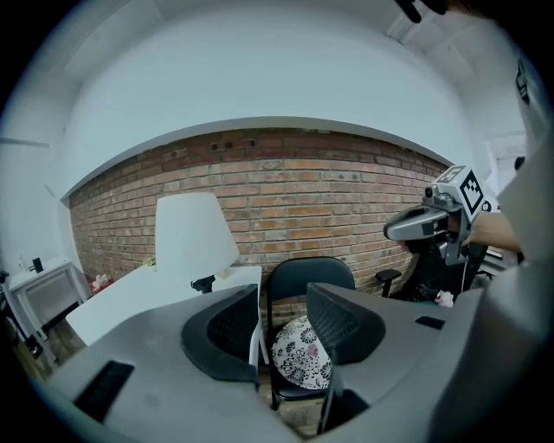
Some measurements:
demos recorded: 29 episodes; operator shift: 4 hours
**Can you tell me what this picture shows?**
A fisheye view from a gripper shows a white lamp on a white table and a black folding chair in front of a brick wall, with another handheld gripper off to the right.

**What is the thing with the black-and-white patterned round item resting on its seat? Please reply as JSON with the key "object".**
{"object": "black folding chair"}

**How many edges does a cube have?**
Twelve edges

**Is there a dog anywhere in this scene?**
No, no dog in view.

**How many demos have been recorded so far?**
So far, 29 episodes have been recorded.

**Quick one: depth of the lamp at <192, 235>? No need to be exact.**
24cm

**Give the 3D distance separating the lamp at <192, 235> and the surface at <346, 184>. No need to be exact.**
70cm

